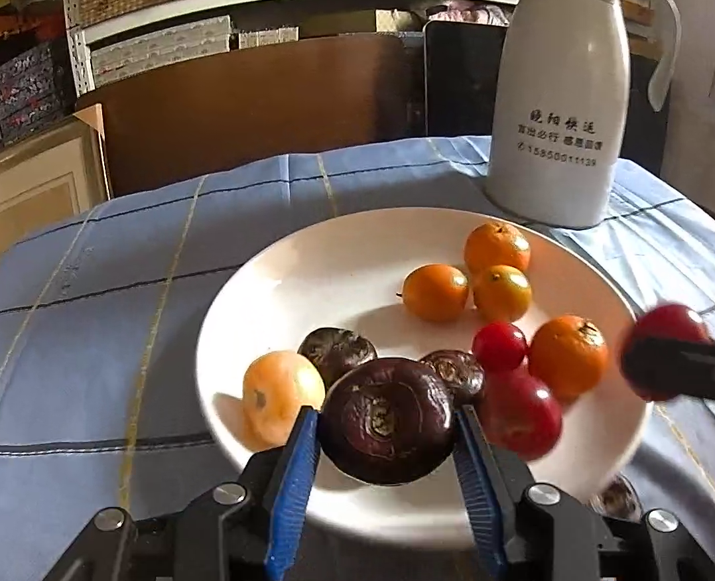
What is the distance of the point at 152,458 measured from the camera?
19.0cm

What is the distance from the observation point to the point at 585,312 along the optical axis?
238 mm

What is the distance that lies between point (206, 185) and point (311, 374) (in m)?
0.38

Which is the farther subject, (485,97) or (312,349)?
(485,97)

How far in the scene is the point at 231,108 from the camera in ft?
3.13

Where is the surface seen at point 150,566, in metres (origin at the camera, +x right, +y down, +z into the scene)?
(-0.043, 0.054, 0.060)

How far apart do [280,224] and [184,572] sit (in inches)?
14.04

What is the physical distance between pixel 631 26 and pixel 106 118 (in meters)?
1.70

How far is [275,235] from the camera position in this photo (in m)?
0.37

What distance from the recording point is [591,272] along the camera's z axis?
24.7 cm

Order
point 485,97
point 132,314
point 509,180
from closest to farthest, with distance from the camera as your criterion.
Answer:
1. point 132,314
2. point 509,180
3. point 485,97

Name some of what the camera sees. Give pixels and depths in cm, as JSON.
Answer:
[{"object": "white jug", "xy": [564, 100], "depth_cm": 30.1}, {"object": "small red fruit", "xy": [499, 347], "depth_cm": 20.2}, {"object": "big dark brown chestnut", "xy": [388, 425], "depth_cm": 10.9}, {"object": "pale peach-coloured fruit", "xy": [283, 398], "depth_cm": 16.9}, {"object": "white plate", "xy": [272, 306], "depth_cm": 26.1}, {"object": "counter", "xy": [60, 345], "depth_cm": 26.3}]

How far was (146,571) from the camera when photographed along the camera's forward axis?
0.06 metres

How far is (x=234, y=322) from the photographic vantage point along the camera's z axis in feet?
0.77

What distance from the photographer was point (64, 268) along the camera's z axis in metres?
0.36

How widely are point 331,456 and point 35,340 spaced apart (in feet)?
1.03

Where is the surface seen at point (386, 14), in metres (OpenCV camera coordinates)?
(0.067, -0.783, 0.963)

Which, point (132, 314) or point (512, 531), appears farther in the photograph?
point (132, 314)
